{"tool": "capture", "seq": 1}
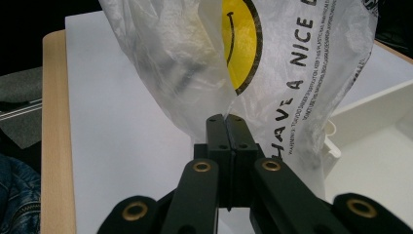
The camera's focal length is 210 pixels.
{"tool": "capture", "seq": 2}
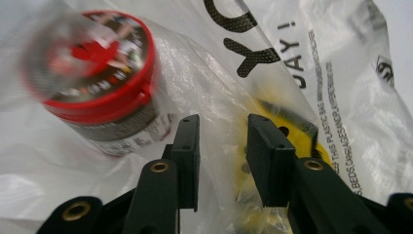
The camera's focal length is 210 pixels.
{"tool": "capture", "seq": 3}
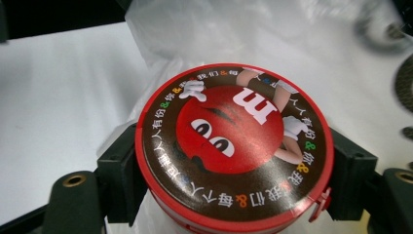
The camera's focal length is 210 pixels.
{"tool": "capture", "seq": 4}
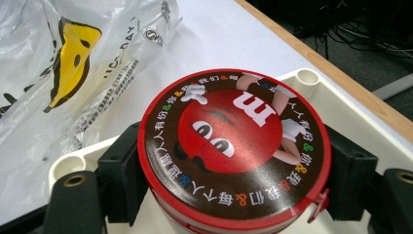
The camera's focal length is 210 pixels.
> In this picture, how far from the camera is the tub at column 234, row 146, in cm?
7.0 cm from the camera.
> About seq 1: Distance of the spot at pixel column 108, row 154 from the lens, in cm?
Depth: 24.5 cm.
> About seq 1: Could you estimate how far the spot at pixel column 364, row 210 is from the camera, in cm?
5.5 cm or so.
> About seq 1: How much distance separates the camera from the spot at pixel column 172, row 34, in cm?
11.4 cm from the camera.
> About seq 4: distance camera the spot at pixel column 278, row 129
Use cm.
Around 7.5 cm.
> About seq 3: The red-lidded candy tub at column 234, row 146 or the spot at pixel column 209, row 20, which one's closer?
The red-lidded candy tub at column 234, row 146 is closest.
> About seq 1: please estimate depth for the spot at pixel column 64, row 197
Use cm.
The depth is 21.8 cm.
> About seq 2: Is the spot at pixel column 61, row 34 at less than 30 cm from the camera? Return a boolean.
True
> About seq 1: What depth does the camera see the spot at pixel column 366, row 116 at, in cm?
I'd estimate 20.3 cm.
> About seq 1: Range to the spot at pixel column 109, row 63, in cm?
Close to 35.1 cm.
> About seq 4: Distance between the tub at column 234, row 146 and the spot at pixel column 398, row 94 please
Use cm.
Roughly 155.3 cm in a straight line.
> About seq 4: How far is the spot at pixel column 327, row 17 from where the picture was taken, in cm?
Maybe 145.3 cm.
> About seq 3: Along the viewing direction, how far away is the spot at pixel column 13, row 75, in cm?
Depth: 21.1 cm.
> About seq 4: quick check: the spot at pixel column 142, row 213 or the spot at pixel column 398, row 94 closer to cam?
I'd say the spot at pixel column 142, row 213.
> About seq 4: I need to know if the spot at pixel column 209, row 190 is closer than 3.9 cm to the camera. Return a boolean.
False
